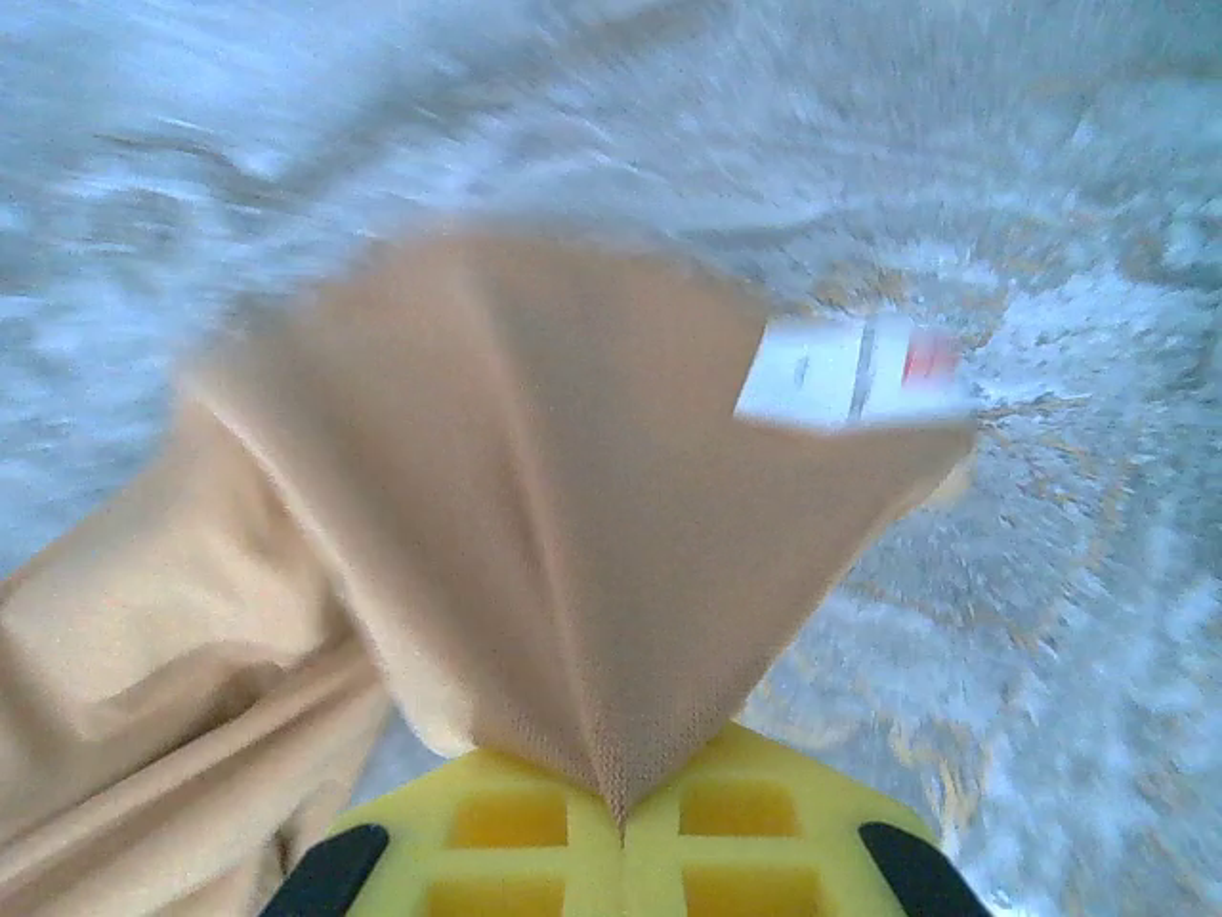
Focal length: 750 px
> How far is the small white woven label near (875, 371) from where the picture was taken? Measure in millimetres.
195 millimetres.
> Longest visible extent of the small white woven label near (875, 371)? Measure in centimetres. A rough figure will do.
5 centimetres.
